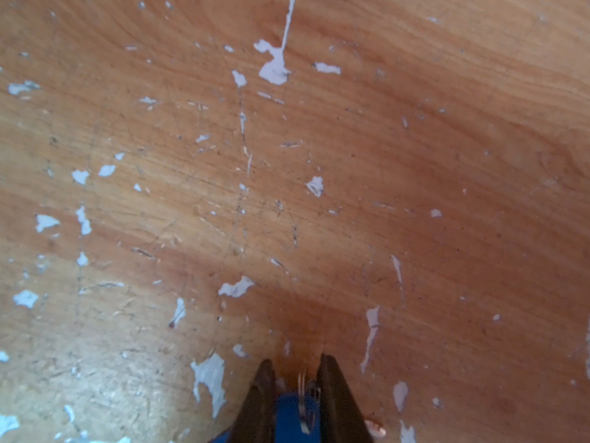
| 3D dist pixel (220,263) to the blue-tagged key at (289,422) | 5 cm. |
| depth reading for the blue-tagged key at (289,422) | 9 cm. |
| depth to pixel (378,266) | 11 cm. |
| larger camera distance pixel (16,5) or pixel (588,64) | Pixel (588,64). |
| pixel (120,52) observed depth | 10 cm. |
